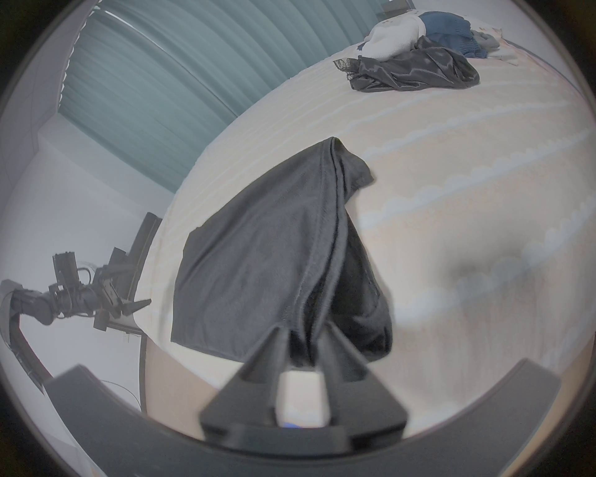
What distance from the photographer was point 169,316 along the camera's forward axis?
0.859ft

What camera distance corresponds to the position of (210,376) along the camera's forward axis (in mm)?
147

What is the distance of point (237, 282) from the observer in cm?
17.7

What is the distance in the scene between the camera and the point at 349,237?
0.436 ft

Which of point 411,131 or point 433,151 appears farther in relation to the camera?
point 411,131

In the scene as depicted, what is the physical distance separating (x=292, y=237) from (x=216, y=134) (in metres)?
1.893

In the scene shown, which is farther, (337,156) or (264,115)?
(264,115)

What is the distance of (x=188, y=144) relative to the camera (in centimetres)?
146.3

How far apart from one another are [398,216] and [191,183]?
89.6 cm

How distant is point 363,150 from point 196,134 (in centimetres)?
197.1

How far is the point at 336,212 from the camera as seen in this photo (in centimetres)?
13.8

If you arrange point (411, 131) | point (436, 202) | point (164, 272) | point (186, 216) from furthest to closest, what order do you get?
point (186, 216)
point (164, 272)
point (411, 131)
point (436, 202)

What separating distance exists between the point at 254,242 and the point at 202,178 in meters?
0.578

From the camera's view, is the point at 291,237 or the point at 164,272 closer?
the point at 291,237

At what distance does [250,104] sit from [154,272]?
1559mm

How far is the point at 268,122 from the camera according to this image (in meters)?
0.423

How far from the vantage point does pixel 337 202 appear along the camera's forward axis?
14.4 cm

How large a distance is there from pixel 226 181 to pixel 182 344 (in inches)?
13.98

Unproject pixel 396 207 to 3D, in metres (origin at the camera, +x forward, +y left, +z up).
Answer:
(0.116, -0.080, 0.025)

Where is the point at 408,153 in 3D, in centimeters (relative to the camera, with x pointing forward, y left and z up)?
(12.7, -11.0, 8.4)

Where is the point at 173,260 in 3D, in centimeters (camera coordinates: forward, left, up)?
(37.7, 34.2, -6.0)

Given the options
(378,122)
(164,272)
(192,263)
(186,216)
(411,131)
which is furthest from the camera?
(186,216)

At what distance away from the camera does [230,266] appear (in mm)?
195
